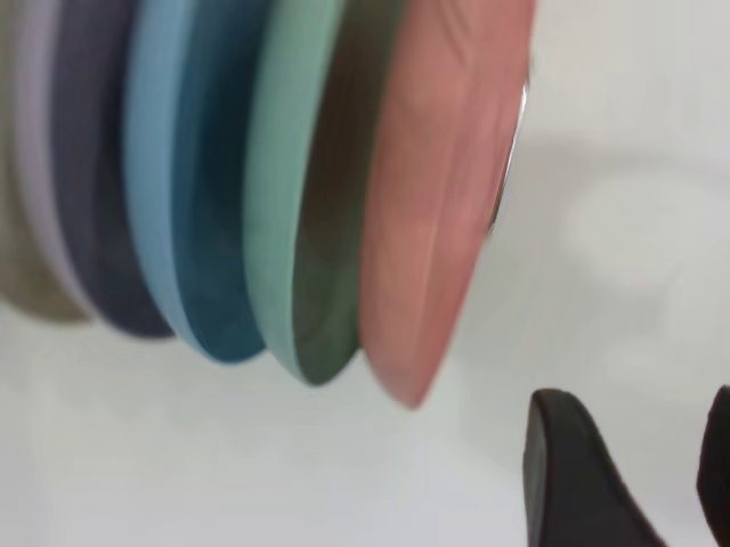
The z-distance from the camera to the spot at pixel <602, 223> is 0.373 m.
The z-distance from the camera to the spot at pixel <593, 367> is 0.390 m.
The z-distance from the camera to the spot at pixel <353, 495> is 0.431 m.
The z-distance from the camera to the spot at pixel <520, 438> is 0.405 m.
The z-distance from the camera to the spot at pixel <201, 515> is 0.452 m.
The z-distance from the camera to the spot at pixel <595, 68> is 0.356 m.
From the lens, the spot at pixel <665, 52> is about 0.349 m away.
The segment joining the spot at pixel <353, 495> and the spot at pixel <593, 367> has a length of 0.164 m.
